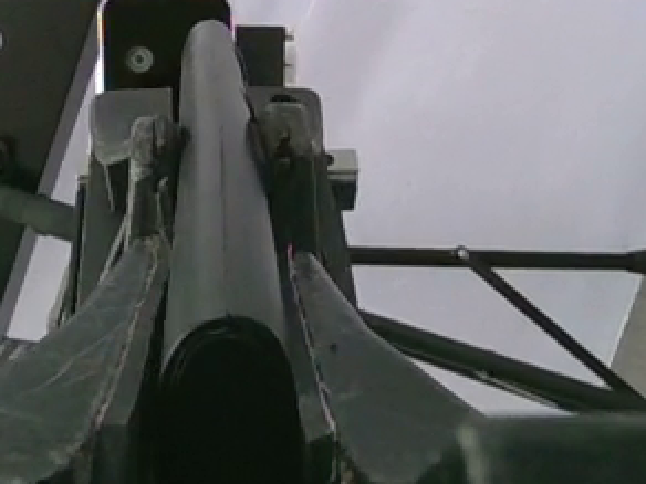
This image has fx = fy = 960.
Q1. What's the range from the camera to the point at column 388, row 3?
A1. 76.6 centimetres

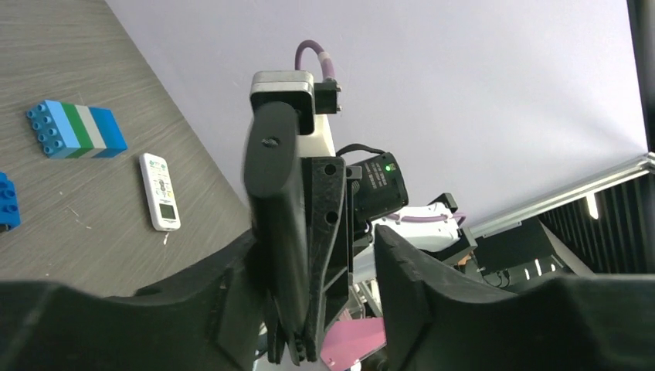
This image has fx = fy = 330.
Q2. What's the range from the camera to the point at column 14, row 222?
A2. 32.1 centimetres

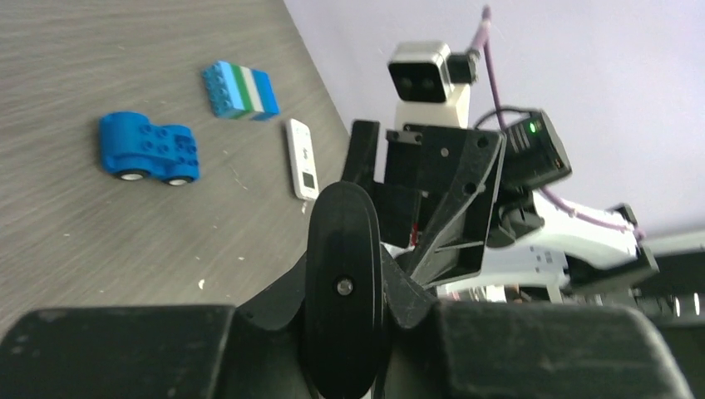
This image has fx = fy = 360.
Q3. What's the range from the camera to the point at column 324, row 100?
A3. 75.5 centimetres

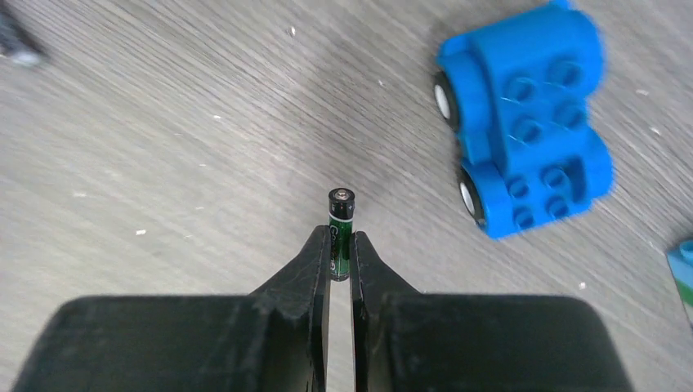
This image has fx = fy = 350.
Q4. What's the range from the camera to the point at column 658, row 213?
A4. 18.7 centimetres

